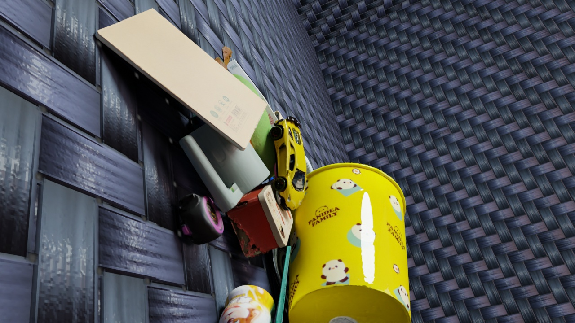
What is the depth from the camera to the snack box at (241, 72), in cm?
84.5
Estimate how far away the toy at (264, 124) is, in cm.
69.9
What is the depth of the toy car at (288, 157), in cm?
67.4
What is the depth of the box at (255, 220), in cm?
65.5
